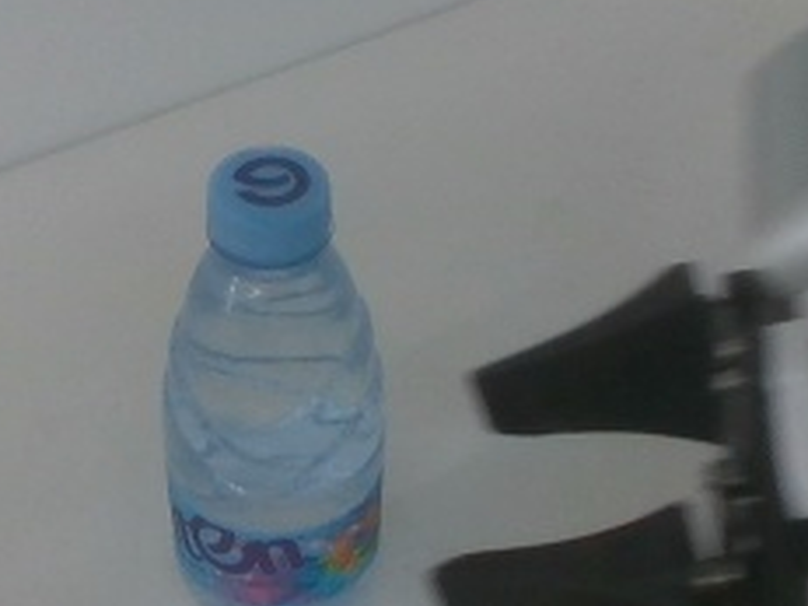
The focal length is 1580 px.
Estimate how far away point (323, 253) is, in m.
0.41
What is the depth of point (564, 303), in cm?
63.2
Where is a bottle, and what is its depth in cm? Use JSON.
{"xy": [281, 401], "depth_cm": 42.1}
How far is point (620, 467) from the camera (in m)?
0.56
